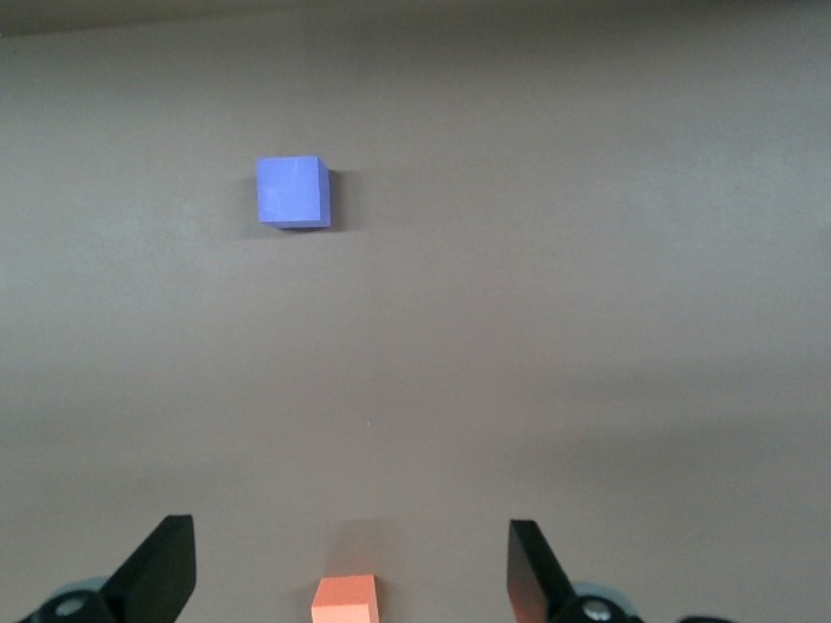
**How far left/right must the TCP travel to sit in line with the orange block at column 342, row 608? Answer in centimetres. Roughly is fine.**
Roughly 4 cm left.

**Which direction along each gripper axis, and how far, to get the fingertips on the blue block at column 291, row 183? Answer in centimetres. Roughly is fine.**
Move 8 cm left, 16 cm up and 36 cm forward.

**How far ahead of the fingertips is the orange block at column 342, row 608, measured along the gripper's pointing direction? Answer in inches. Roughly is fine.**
That'd be 14 in.

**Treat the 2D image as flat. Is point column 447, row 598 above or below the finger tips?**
Point column 447, row 598 appears below the finger tips in the 2D image.

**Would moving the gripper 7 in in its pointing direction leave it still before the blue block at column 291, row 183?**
Yes.

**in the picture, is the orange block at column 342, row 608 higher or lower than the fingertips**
The orange block at column 342, row 608 is lower in the picture.

